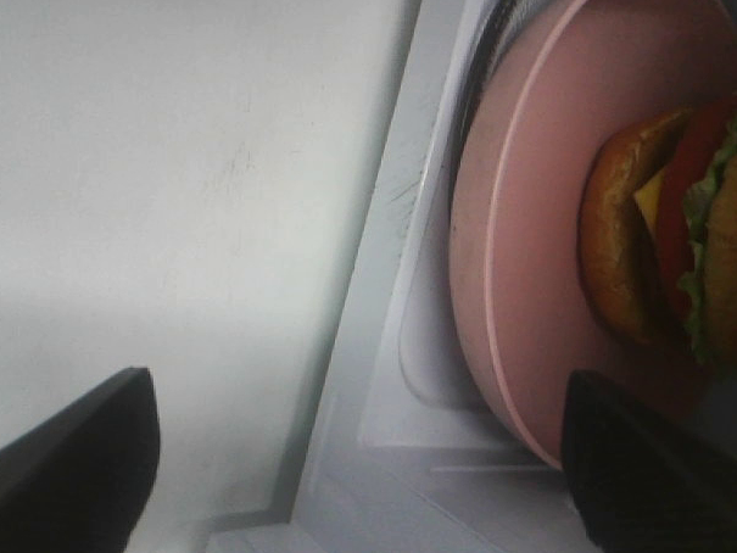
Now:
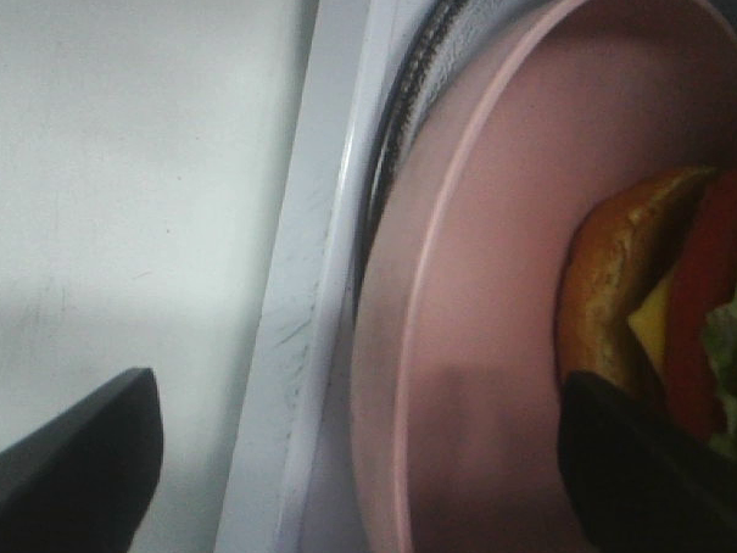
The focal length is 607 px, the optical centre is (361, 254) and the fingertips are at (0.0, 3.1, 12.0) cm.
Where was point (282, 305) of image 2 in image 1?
[394, 175]
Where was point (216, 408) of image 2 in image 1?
[338, 244]
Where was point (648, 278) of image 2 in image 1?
[649, 172]
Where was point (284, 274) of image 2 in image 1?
[396, 155]
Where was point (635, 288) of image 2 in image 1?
[640, 180]
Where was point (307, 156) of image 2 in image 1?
[418, 72]
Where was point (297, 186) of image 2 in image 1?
[409, 93]
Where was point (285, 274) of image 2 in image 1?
[397, 155]
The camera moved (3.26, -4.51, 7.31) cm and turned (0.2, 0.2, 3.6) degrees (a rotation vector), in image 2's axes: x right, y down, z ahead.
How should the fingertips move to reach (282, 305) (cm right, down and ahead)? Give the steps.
Same point in image 1: (394, 175)
Lens distortion: small
With the camera's turn undone = (394, 175) rotated by (-0.2, -0.2, -3.6) degrees = (387, 175)
Parallax in y = 175 - 305 = -130 px
Pixels from centre = 175 - 254 = -79 px
Depth = (focal length * move down - pixels from centre * move ahead) / parallax = (607 * (-4.51) - (-79) * 7.31) / (-130) = (-2737.57 - (-577.49)) / (-130) = -2160.08 / (-130) = 16.6 cm
Right of the camera = (x - centre x) * depth / focal length = (282 - 361) * 16.6 / 607 = -2.2 cm
Down from the camera = (y - centre y) * depth / focal length = (305 - 254) * 16.6 / 607 = 1.4 cm
Offset = (right, down, depth) - fingertips = (-2.2, 1.4, 16.6) - (0.0, 3.1, 12.0) = (-2.2, -1.7, 4.6) cm
Would the fingertips close on that exact spot? no
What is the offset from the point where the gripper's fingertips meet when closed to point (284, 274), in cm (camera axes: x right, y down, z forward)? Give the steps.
Same point in image 1: (396, 155)
Lens distortion: small
With the camera's turn undone = (396, 155) rotated by (-0.2, -0.2, -3.6) degrees = (388, 155)
Parallax in y = 155 - 274 = -119 px
Pixels from centre = 155 - 254 = -99 px
Depth = (focal length * move down - pixels from centre * move ahead) / parallax = (607 * (-4.51) - (-99) * 7.31) / (-119) = (-2737.57 - (-723.69)) / (-119) = -2013.88 / (-119) = 16.9 cm
Right of the camera = (x - centre x) * depth / focal length = (284 - 361) * 16.9 / 607 = -2.1 cm
Down from the camera = (y - centre y) * depth / focal length = (274 - 254) * 16.9 / 607 = 0.6 cm
Offset = (right, down, depth) - fingertips = (-2.1, 0.6, 16.9) - (0.0, 3.1, 12.0) = (-2.1, -2.5, 4.9) cm
Would the fingertips close on that exact spot? no
